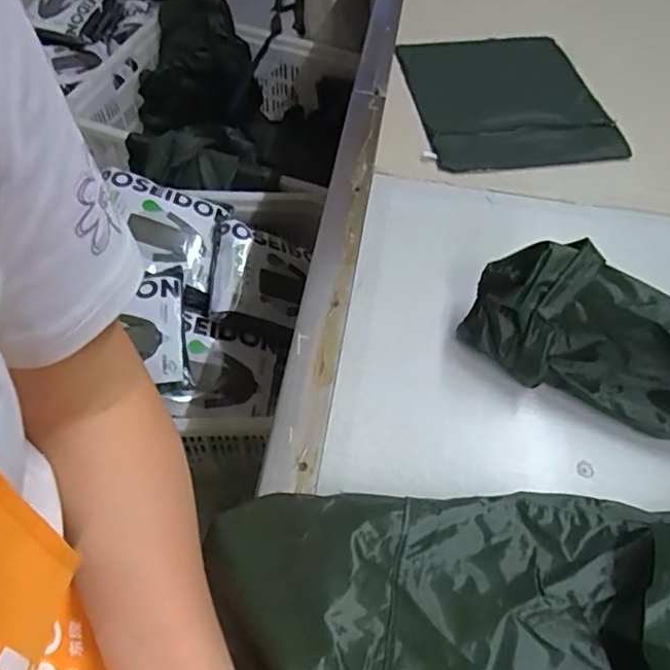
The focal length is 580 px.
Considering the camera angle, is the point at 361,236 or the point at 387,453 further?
the point at 361,236

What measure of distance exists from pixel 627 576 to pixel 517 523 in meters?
0.094

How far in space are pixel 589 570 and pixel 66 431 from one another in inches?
14.87

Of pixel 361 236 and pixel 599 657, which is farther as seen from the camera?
pixel 361 236

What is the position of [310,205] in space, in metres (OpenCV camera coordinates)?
(-0.054, -0.287, 1.301)

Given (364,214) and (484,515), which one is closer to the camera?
(484,515)

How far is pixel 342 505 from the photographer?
0.438 metres

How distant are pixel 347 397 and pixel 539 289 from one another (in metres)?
0.201

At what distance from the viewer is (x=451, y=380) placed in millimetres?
564

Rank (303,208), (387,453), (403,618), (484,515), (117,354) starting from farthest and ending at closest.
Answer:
(303,208), (387,453), (484,515), (403,618), (117,354)

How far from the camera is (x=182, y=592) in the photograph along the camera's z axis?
31.7 cm

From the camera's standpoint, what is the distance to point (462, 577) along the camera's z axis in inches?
16.28

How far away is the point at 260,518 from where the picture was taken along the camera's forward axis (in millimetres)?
433

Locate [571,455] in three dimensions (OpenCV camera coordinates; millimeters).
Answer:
(219, 111, 528)

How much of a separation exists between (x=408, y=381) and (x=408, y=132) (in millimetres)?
384

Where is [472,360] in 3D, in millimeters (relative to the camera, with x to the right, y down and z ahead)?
(138, 26, 576)

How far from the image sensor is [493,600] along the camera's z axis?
41.5cm

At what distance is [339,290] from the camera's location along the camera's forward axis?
2.086ft

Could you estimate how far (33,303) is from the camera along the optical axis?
245mm

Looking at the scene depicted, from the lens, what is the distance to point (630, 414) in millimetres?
507

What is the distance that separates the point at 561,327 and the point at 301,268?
74.7 centimetres

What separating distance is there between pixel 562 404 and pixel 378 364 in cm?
18.2

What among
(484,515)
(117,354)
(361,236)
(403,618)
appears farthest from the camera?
(361,236)
